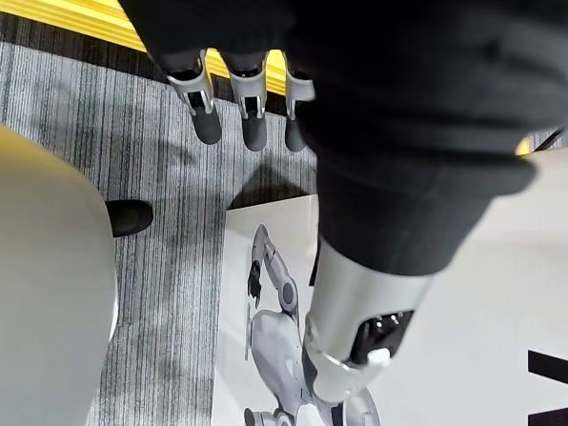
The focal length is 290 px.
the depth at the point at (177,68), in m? 0.112 m
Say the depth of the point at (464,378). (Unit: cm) 18.0 cm
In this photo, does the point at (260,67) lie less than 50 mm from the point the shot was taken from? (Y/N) N
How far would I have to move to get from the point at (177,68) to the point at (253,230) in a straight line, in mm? 378 mm
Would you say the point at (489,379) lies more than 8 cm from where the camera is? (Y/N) Y
